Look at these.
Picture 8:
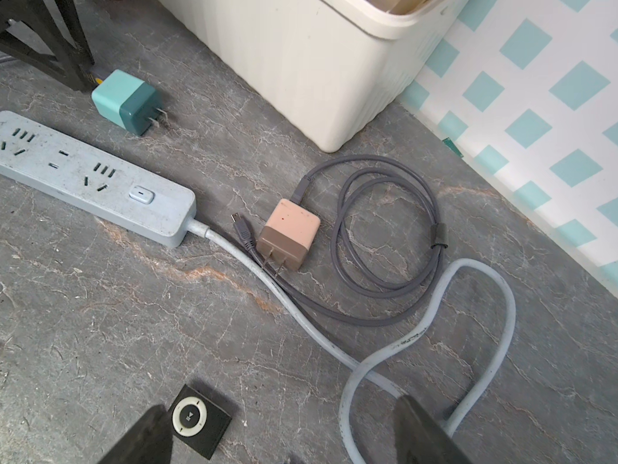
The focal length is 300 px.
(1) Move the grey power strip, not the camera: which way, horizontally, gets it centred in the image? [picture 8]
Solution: right
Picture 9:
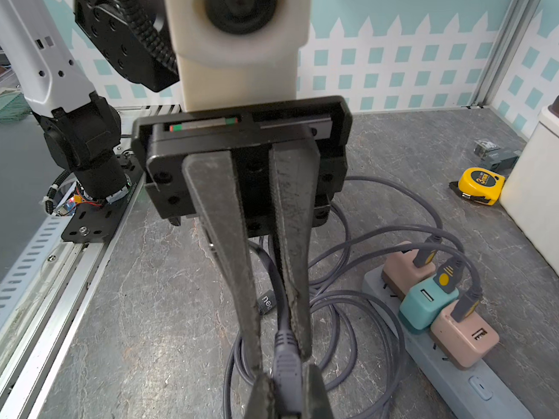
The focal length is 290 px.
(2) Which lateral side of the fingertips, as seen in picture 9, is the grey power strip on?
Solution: right
